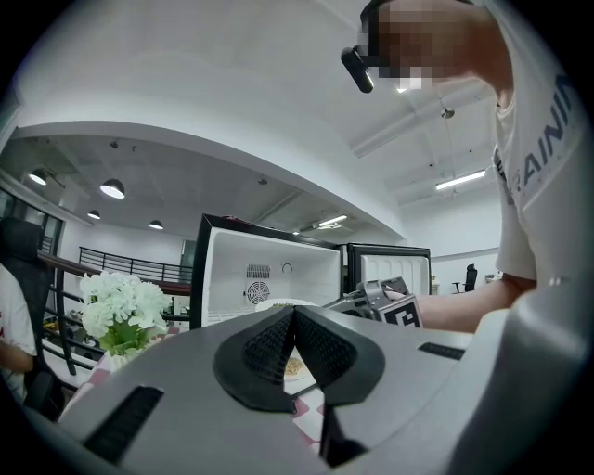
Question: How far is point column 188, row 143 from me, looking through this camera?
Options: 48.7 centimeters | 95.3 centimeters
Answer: 95.3 centimeters

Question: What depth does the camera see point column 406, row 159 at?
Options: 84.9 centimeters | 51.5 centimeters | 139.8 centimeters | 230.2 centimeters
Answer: 230.2 centimeters

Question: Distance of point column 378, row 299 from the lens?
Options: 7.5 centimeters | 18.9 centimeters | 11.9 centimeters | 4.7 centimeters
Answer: 18.9 centimeters

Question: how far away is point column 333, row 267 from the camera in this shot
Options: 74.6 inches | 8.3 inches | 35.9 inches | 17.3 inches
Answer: 17.3 inches

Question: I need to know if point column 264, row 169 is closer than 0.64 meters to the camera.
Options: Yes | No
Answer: No

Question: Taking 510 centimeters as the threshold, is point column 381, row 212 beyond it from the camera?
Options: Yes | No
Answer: No

